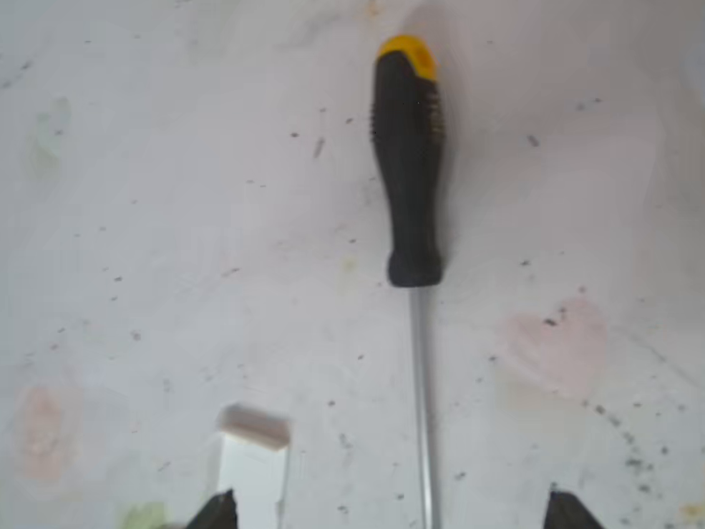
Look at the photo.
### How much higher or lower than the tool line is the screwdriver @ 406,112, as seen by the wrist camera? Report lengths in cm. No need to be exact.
Up 5 cm.

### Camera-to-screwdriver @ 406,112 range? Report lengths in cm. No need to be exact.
17 cm.

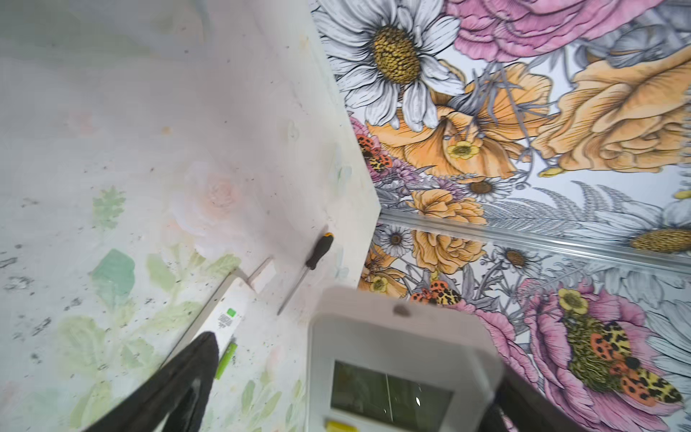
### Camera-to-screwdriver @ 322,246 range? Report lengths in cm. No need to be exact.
51 cm.

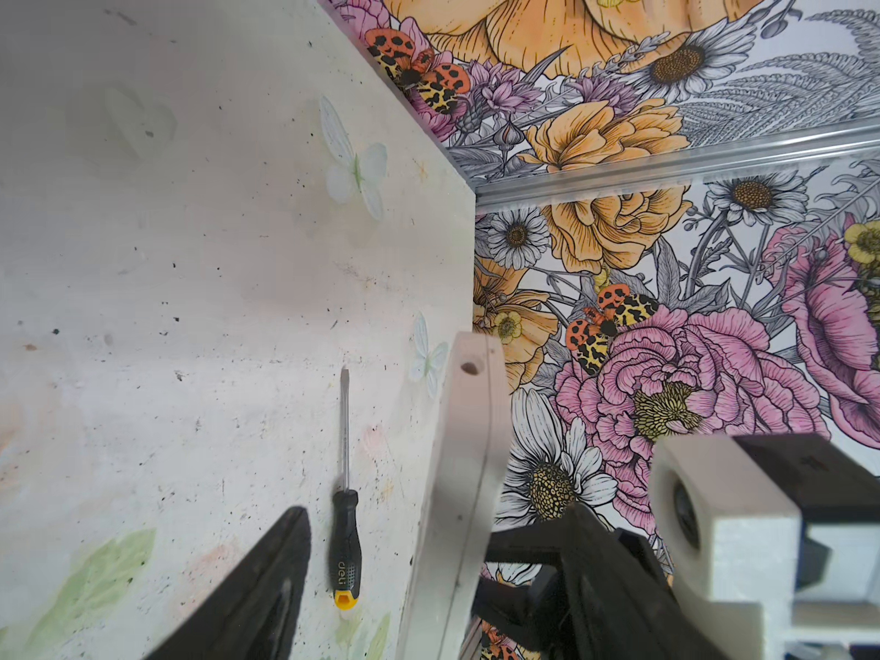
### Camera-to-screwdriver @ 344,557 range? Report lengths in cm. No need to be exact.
31 cm.

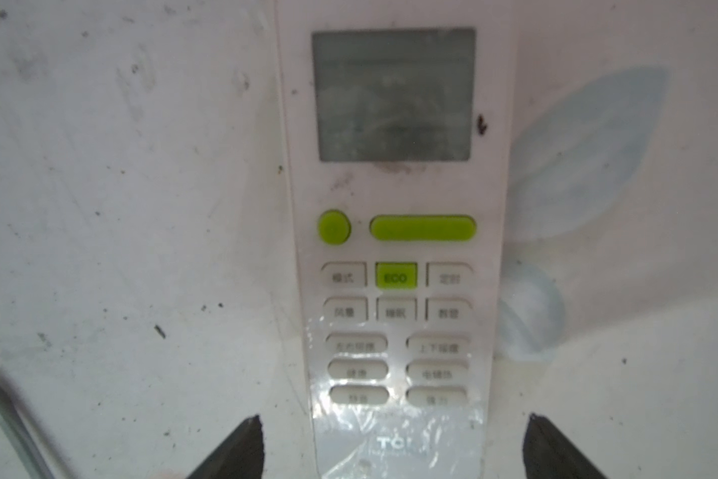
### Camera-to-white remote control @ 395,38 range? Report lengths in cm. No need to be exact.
8 cm.

